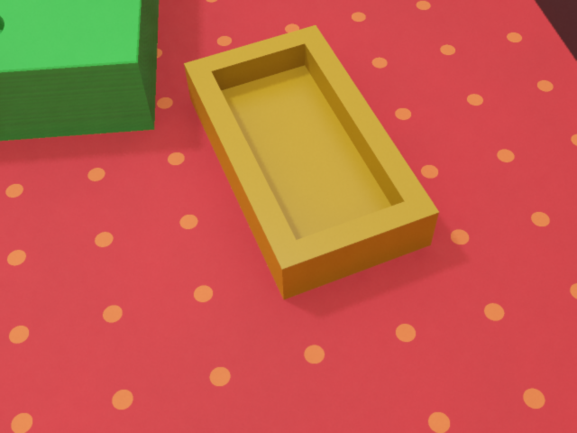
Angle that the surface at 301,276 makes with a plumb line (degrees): 0°
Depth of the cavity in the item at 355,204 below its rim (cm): 1.1 cm
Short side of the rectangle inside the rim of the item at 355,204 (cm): 3.7 cm
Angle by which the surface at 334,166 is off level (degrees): 0°
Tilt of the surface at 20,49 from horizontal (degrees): 0°
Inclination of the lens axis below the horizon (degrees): 55°
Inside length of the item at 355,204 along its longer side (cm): 8.0 cm
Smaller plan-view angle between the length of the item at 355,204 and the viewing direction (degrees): 21°
